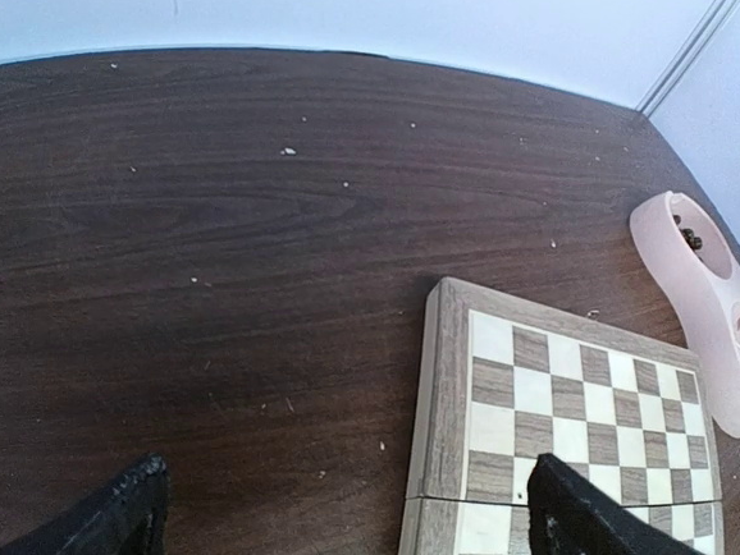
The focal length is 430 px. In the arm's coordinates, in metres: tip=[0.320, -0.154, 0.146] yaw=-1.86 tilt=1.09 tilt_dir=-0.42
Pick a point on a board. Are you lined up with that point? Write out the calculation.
Board: at (522, 379)
Spot straight below the gripper: (286, 513)
Error right in the picture ≈ 0.140 m
Error up in the picture ≈ 0.078 m
Picture right, in the arm's axes = (cos(yaw), sin(yaw)) = (cos(-1.86), sin(-1.86)) = (-0.285, -0.958)
Picture up, in the arm's axes = (-sin(yaw), cos(yaw)) = (0.958, -0.285)
Move = error right × picture right + error up × picture up = 0.140 × (-0.285, -0.958) + 0.078 × (0.958, -0.285) = (0.035, -0.156) m
Goal = tip + move = (0.320, -0.154) + (0.035, -0.156) = (0.355, -0.310) m
Length of the move = √(0.035² + (-0.156)²) = 0.160 m
Lined up (within 0.02 m)? 0.160 ≥ 0.02, so no
